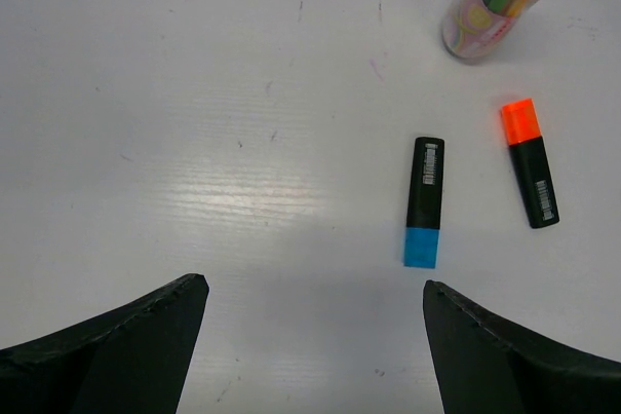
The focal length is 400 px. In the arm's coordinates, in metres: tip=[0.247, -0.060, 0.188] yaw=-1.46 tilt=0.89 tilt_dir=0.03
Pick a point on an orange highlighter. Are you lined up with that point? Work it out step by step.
Orange highlighter: at (524, 135)
Going straight down, the gripper lands at: (301, 261)
Offset right in the image ≈ 0.177 m
Offset up in the image ≈ 0.103 m
Image right, in the arm's axes = (cos(yaw), sin(yaw)) = (cos(-1.46), sin(-1.46)) = (0.111, -0.994)
Image up, in the arm's axes = (-sin(yaw), cos(yaw)) = (0.994, 0.111)
Move = offset right · image right + offset up · image up = 0.177 · (0.111, -0.994) + 0.103 · (0.994, 0.111) = (0.122, -0.165) m
Target = tip + move = (0.247, -0.060) + (0.122, -0.165) = (0.369, -0.225) m
Length of the move = √(0.122² + (-0.165)²) = 0.205 m
Lined up (within 0.02 m)? 0.205 ≥ 0.02, so no
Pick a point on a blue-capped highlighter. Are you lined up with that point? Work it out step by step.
Blue-capped highlighter: at (425, 200)
Going straight down, the gripper lands at: (301, 261)
Offset right in the image ≈ 0.097 m
Offset up in the image ≈ 0.050 m
Image right, in the arm's axes = (cos(yaw), sin(yaw)) = (cos(-1.46), sin(-1.46)) = (0.111, -0.994)
Image up, in the arm's axes = (-sin(yaw), cos(yaw)) = (0.994, 0.111)
Move = offset right · image right + offset up · image up = 0.097 · (0.111, -0.994) + 0.050 · (0.994, 0.111) = (0.060, -0.091) m
Target = tip + move = (0.247, -0.060) + (0.060, -0.091) = (0.307, -0.151) m
Length of the move = √(0.060² + (-0.091)²) = 0.109 m
Lined up (within 0.02 m)? 0.109 ≥ 0.02, so no
